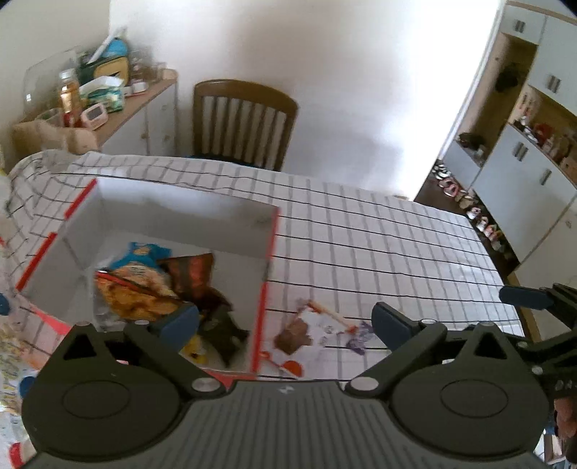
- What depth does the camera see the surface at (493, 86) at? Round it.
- 187 centimeters
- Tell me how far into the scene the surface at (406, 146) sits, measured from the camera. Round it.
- 115 centimeters
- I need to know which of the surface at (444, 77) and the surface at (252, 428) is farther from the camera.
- the surface at (444, 77)
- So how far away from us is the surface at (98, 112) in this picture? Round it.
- 53 centimeters
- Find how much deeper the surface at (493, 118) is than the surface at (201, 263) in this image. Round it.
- 173 centimeters
